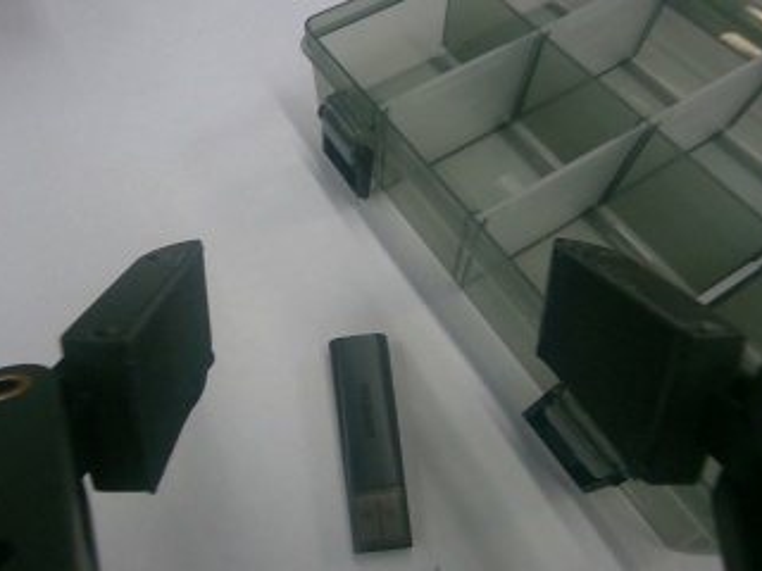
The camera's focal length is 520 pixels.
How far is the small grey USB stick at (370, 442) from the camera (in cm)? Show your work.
Real size ~ 1.6 cm
Edge pixels: (342, 446), (399, 439)
Size in pixels = sqrt((399 - 342)**2 + (446 - 439)**2) = 57 px
Distance from the camera = focal length * real size / size in pixels = 520 * 1.6 / 57 = 14.6 cm
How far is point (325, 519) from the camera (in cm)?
14.6
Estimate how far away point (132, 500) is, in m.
0.151
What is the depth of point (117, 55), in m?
0.238
